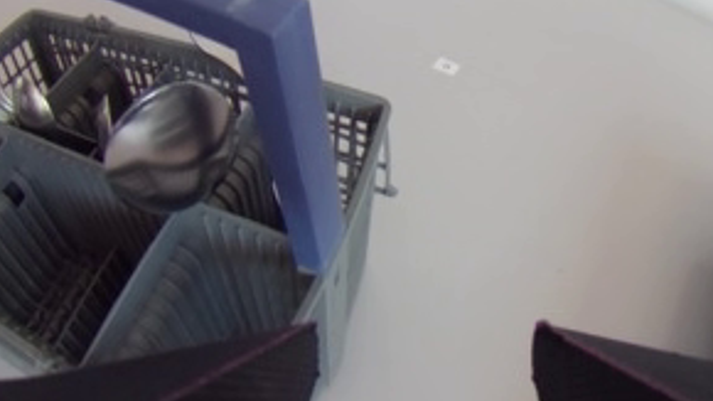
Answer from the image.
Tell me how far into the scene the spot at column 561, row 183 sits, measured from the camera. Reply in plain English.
The distance between the lens and the spot at column 561, row 183 is 355 mm.
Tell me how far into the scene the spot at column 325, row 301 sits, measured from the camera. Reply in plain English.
The distance between the lens and the spot at column 325, row 301 is 203 mm.
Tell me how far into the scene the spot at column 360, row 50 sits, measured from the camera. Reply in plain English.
The distance between the lens and the spot at column 360, row 50 is 430 mm.
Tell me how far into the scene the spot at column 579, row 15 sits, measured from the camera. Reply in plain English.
The distance between the lens and the spot at column 579, row 15 is 481 mm.
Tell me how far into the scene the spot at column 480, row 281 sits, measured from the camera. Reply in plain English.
The distance between the lens and the spot at column 480, row 281 is 309 mm.
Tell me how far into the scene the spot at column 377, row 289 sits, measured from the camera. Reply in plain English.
The distance between the lens and the spot at column 377, row 289 is 306 mm.
